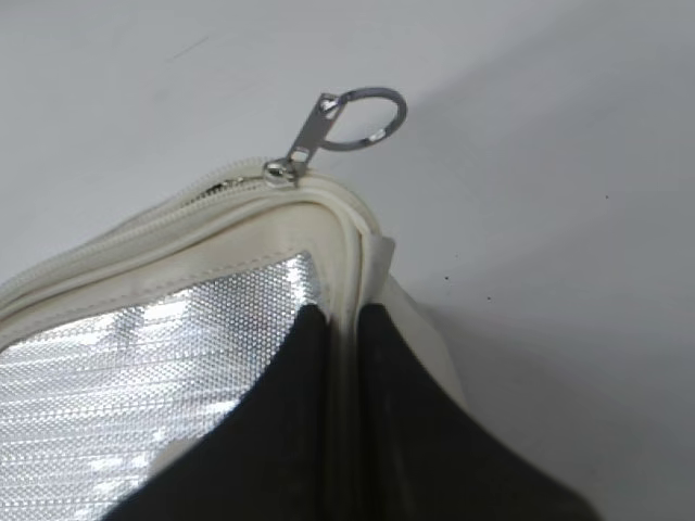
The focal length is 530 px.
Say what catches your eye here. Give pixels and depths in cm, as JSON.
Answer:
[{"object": "slider", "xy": [310, 135], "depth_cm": 28.8}]

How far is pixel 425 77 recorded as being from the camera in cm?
27.6

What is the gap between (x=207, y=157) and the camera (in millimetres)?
307

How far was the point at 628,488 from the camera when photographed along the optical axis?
0.596ft

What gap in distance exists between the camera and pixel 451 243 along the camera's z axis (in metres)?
0.24

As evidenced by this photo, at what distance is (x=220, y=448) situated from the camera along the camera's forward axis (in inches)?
2.73

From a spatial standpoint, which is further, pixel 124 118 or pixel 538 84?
pixel 124 118

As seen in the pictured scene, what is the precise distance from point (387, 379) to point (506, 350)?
0.14 metres

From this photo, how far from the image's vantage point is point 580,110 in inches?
9.42

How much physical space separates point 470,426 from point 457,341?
0.15 metres

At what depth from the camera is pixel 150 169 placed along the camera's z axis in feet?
1.05

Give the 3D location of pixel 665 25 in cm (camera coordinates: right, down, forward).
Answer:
(14.1, -9.7, 24.0)

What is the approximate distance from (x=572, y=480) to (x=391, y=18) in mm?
242

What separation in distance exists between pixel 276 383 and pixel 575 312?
15.8 centimetres

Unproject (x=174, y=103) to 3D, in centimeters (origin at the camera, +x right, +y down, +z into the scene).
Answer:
(-11.0, -8.6, 33.5)

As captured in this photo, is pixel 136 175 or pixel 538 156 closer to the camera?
pixel 538 156

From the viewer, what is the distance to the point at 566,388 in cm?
20.0
